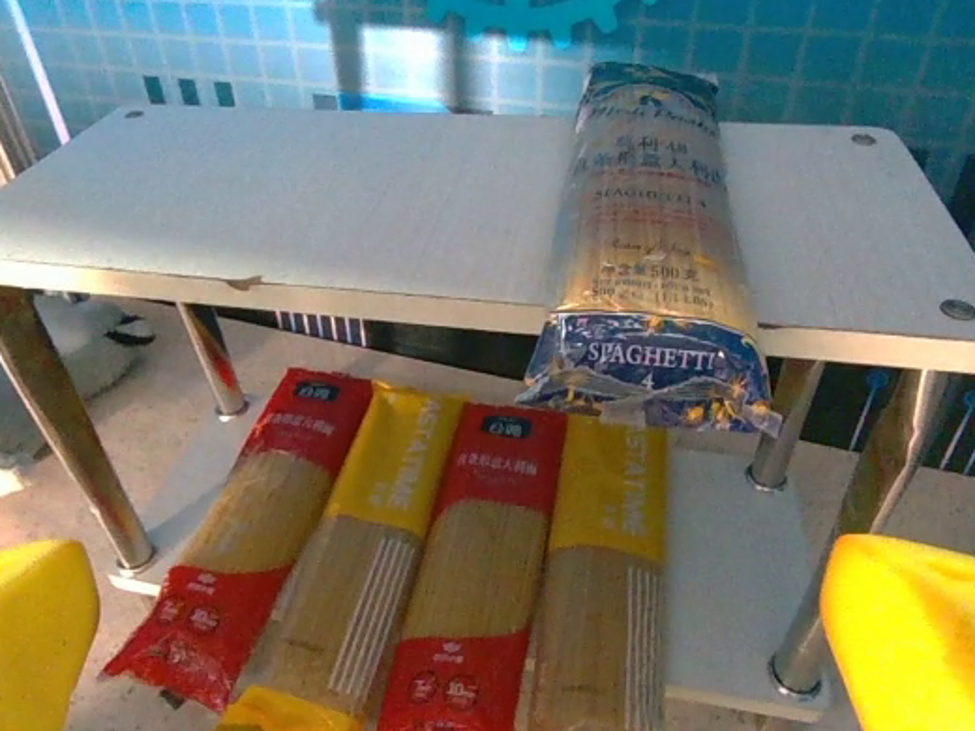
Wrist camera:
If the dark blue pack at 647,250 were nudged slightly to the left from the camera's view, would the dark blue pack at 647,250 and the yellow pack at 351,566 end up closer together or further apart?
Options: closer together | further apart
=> closer together
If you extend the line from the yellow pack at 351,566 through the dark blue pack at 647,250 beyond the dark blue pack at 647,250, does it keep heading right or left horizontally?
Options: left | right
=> right
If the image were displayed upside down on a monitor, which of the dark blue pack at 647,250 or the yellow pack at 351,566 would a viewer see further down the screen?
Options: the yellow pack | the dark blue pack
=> the dark blue pack
